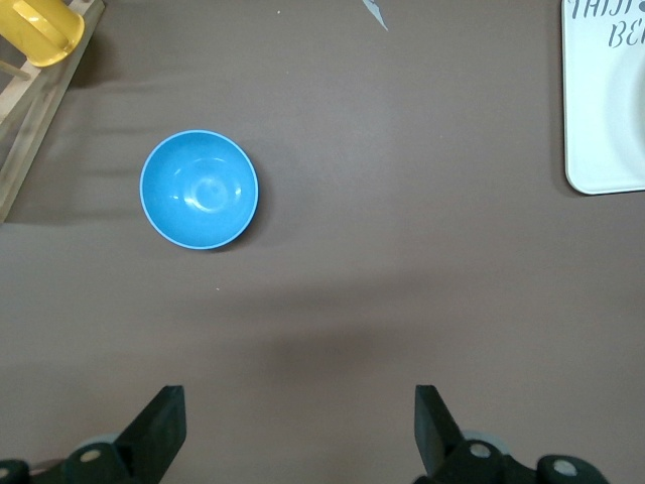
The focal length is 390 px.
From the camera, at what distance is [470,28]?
478 mm

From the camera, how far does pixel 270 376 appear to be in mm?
520

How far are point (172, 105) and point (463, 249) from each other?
1.347ft

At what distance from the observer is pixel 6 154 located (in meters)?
0.480

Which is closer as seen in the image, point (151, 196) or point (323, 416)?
point (151, 196)

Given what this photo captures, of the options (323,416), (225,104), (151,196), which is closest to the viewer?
(151,196)

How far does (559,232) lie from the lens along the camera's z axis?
0.505m

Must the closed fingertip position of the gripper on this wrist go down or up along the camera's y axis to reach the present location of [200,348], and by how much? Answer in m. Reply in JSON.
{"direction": "down", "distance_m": 0.072}

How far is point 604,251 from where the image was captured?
0.508 metres

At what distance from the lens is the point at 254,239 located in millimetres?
501

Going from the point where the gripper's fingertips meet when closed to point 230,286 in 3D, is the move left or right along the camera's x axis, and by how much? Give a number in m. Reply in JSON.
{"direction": "left", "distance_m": 0.114}

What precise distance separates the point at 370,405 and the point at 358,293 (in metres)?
0.155

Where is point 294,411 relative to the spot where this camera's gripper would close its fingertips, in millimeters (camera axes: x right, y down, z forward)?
(-32, 161, 361)

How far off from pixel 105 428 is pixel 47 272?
0.222 m

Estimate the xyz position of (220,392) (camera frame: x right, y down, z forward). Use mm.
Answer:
(-142, 196, 521)

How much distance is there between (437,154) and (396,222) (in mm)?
100

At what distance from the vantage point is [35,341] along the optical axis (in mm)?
512

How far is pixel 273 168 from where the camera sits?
1.615 feet

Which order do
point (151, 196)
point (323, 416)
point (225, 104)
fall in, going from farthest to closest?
point (323, 416)
point (225, 104)
point (151, 196)

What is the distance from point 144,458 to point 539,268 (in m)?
0.517

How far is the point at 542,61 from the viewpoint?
1.585 feet

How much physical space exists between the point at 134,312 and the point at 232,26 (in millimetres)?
382

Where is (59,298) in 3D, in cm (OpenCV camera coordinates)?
(-34.8, 6.9, 50.6)

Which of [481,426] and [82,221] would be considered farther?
[481,426]

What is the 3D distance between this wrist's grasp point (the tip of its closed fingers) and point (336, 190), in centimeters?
35.8

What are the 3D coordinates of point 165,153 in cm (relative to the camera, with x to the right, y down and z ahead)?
(-18.4, -10.7, 44.7)

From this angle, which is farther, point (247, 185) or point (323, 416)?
point (323, 416)
